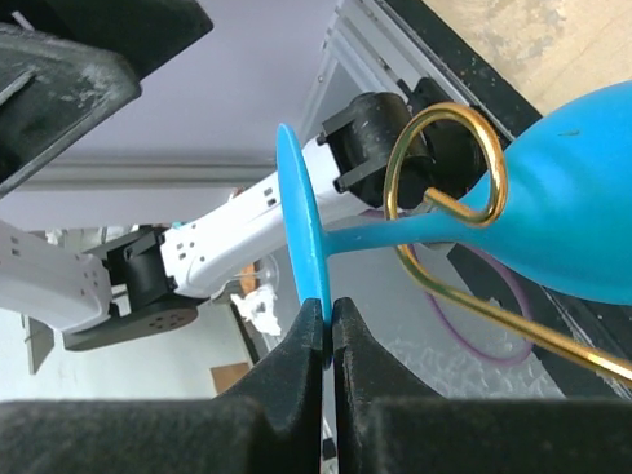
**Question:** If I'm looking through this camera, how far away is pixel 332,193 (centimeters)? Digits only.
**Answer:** 42.1

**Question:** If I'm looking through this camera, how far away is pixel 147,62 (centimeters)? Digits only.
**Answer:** 21.4

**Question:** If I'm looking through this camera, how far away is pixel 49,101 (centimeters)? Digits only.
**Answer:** 17.1

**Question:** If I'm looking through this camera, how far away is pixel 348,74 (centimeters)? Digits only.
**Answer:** 65.9

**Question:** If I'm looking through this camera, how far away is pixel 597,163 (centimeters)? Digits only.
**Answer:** 14.8

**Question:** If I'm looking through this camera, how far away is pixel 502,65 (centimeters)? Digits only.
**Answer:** 45.7

